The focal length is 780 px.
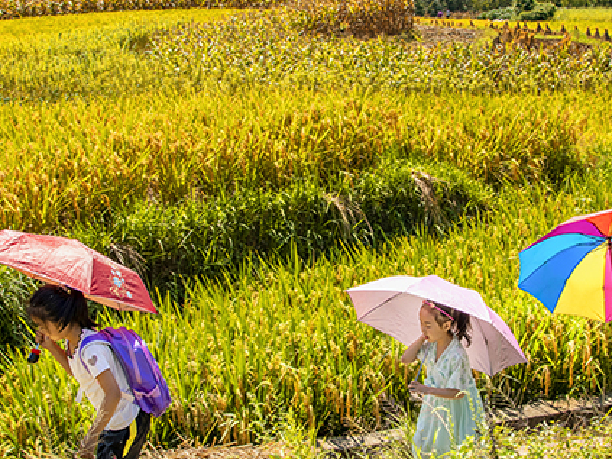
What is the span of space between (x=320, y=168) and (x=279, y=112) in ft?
4.35

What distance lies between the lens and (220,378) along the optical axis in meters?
4.67

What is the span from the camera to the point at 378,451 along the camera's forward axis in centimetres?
440

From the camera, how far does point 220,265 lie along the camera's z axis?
7.66 meters

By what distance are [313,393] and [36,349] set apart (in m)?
1.71

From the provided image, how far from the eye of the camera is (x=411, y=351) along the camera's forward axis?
3899 millimetres

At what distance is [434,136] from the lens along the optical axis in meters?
9.36

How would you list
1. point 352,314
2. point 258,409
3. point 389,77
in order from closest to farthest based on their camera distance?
point 258,409
point 352,314
point 389,77

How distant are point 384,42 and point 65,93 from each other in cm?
864

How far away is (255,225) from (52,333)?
180 inches

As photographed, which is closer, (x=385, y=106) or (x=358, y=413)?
(x=358, y=413)

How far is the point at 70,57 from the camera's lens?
56.1 ft

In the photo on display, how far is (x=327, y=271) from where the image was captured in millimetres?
6537

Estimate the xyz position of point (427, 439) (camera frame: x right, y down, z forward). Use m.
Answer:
(0.62, 1.07, 3.84)

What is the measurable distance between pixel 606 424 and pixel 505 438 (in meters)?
0.91

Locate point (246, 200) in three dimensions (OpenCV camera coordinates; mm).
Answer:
(-586, -280, 7992)

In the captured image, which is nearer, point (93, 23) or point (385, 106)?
point (385, 106)

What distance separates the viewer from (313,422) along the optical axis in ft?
14.3

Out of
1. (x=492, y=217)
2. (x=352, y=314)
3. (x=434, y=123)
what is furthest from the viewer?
(x=434, y=123)

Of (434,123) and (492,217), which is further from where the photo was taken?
(434,123)

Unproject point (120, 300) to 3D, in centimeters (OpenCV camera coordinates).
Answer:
(-85, 33, 365)

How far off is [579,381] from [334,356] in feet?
5.55

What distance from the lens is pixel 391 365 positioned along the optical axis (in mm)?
4865
